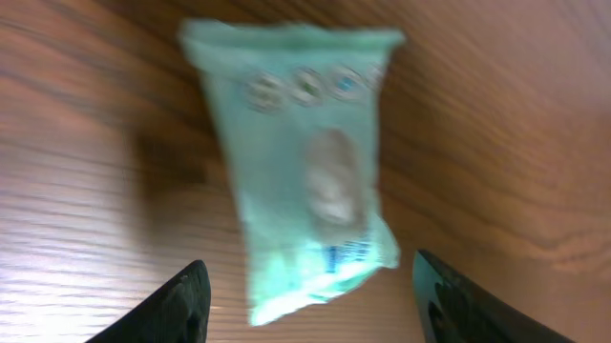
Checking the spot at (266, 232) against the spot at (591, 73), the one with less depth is the spot at (266, 232).
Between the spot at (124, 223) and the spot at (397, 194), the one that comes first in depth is the spot at (124, 223).
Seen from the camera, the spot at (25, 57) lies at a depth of 3.9 inches.
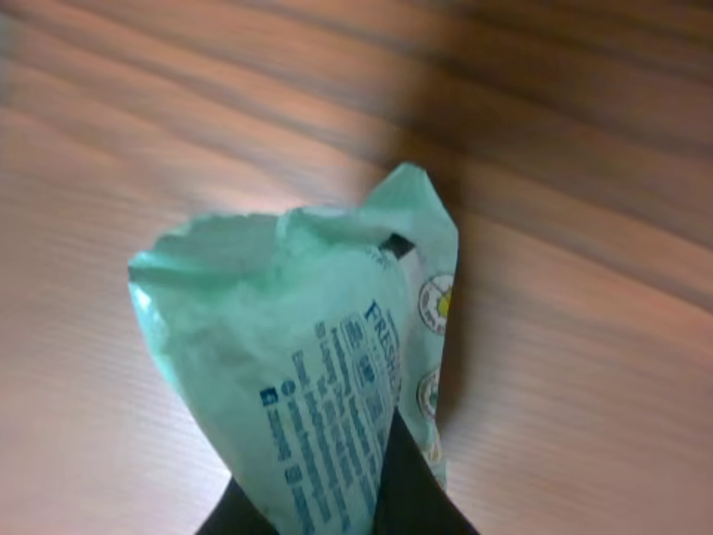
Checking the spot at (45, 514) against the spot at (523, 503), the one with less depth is the spot at (523, 503).
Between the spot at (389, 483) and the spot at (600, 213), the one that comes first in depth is the spot at (389, 483).
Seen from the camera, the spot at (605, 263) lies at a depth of 5.4 inches.
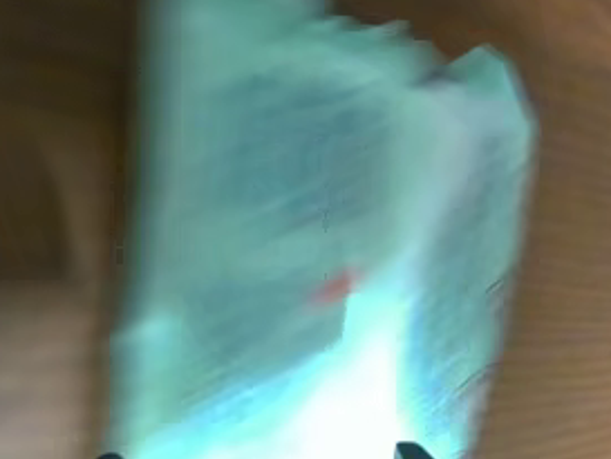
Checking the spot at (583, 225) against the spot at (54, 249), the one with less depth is the spot at (54, 249).
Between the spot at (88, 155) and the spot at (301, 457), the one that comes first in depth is the spot at (88, 155).
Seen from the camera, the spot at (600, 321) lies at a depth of 9.5 inches.
